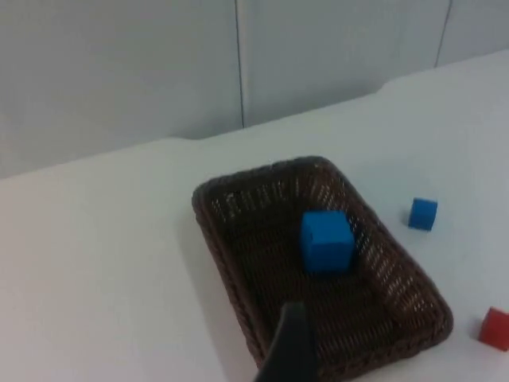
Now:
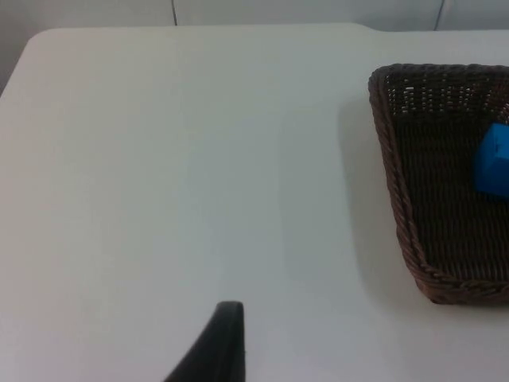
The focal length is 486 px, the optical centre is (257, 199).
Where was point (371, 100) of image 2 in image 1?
[197, 220]
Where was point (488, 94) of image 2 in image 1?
[295, 182]
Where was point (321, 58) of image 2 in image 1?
[149, 179]
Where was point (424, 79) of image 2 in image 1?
[239, 186]
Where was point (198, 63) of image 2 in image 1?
[25, 215]
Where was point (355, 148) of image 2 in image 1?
[198, 261]
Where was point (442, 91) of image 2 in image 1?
[258, 190]
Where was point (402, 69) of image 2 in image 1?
[218, 183]
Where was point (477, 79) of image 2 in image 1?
[282, 173]
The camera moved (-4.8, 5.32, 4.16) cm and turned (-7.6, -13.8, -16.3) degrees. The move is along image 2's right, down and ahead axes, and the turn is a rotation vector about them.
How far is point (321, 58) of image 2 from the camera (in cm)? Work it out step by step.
Same point in image 1: (149, 179)
Lens distortion: small
With the camera's turn undone = (149, 179) rotated by (7.6, 13.8, 16.3) degrees = (285, 102)
Disparity in y = 102 - 58 = 44 px
Pixels from centre = 102 - 199 = -97 px
Depth = (focal length * move down - pixels from centre * move ahead) / disparity = (486 * 5.32 - (-97) * 4.16) / 44 = (2585.52 - (-403.52)) / 44 = 2989.04 / 44 = 67.9 cm
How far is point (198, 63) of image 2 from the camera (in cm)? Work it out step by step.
Same point in image 1: (25, 215)
Lens distortion: small
With the camera's turn undone = (25, 215) rotated by (7.6, 13.8, 16.3) degrees = (166, 106)
Disparity in y = 106 - 63 = 43 px
Pixels from centre = 106 - 199 = -93 px
Depth = (focal length * move down - pixels from centre * move ahead) / disparity = (486 * 5.32 - (-93) * 4.16) / 43 = (2585.52 - (-386.88)) / 43 = 2972.4 / 43 = 69.1 cm
